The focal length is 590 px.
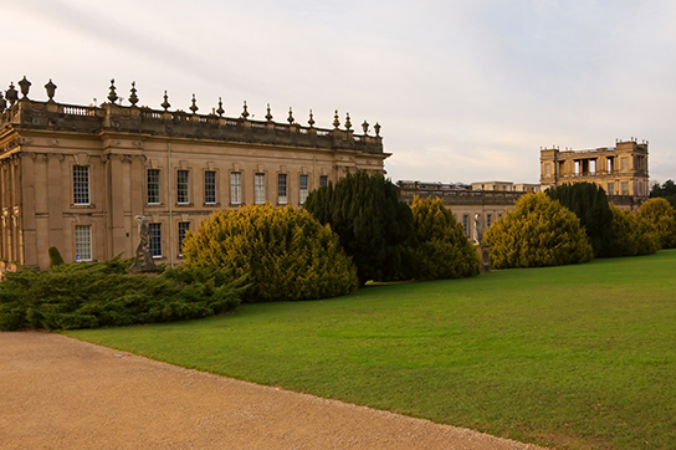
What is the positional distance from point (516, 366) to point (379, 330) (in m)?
3.80

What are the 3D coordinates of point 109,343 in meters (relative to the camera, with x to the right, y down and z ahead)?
(-4.57, 2.38, 11.65)

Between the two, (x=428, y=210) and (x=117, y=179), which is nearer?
(x=428, y=210)

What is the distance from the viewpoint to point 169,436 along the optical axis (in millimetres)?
6386

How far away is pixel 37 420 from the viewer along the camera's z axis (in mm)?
6967

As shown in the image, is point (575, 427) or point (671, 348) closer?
point (575, 427)

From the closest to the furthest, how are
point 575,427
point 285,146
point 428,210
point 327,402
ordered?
point 575,427, point 327,402, point 428,210, point 285,146

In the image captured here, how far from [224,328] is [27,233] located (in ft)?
87.1

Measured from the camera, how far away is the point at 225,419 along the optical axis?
22.7 ft

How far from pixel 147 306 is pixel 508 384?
983 centimetres

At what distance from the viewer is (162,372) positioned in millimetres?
9179

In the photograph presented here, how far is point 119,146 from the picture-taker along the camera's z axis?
120 ft

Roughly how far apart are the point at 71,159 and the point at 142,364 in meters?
29.9

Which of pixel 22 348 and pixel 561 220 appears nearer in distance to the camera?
pixel 22 348

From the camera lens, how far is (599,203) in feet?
122

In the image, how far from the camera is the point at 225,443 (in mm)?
6187

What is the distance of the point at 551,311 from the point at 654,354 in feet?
15.5

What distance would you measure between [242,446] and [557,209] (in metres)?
30.4

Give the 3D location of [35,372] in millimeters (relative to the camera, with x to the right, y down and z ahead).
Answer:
(-4882, 2376, 9337)

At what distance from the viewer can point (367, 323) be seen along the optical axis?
13.0 metres

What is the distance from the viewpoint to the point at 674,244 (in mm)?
47915

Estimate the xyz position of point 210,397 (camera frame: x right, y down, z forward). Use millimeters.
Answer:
(-1699, 2296, 7799)

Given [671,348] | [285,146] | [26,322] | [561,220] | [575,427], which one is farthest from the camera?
[285,146]
